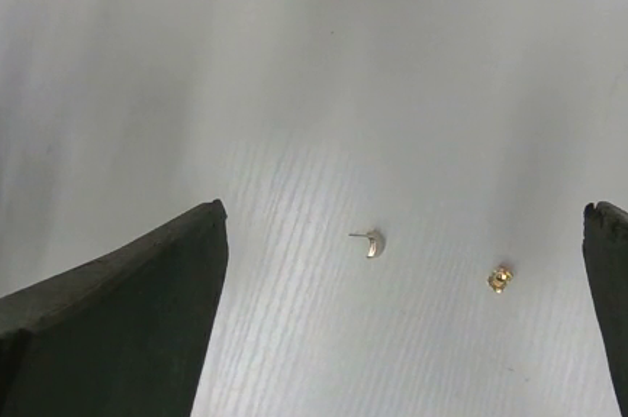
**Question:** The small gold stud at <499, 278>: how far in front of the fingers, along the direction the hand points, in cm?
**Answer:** The axial distance from the jaws to the small gold stud at <499, 278> is 6.5 cm.

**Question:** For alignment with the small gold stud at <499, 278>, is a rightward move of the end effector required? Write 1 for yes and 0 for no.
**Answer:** 1

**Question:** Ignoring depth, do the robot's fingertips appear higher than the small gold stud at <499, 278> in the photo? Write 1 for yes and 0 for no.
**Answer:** 1.

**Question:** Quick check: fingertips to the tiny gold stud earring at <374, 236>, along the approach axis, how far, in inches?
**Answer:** The forward offset of the tiny gold stud earring at <374, 236> from the gripper's fingertips along the tool axis is 3.4 in.

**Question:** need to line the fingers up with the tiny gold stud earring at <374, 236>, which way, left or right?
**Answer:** The side of the gripper that the tiny gold stud earring at <374, 236> is on is the left.

